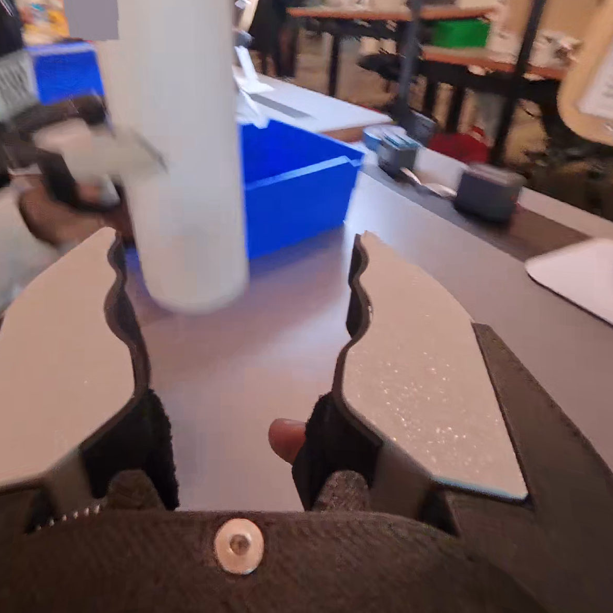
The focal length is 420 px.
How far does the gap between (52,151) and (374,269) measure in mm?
186

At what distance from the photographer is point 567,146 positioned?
2.383m

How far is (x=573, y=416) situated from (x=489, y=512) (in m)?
0.353

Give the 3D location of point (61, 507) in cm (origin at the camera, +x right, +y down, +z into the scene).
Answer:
(-3.8, 3.0, 6.3)

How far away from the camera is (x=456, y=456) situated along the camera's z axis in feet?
0.237

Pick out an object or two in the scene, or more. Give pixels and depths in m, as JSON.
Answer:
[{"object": "grey worktop", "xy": [550, 321], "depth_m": 0.460}, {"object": "blue plastic bin", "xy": [295, 186], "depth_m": 0.473}]

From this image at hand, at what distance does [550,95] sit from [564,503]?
6.809ft

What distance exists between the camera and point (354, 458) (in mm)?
77

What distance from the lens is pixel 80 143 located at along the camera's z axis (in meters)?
0.191

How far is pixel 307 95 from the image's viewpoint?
3.520 ft

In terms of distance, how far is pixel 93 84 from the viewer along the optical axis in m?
0.891

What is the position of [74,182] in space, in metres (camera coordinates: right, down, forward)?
(-0.127, -0.069, 0.204)

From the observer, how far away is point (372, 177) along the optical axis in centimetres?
72.9

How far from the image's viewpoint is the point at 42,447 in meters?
0.061
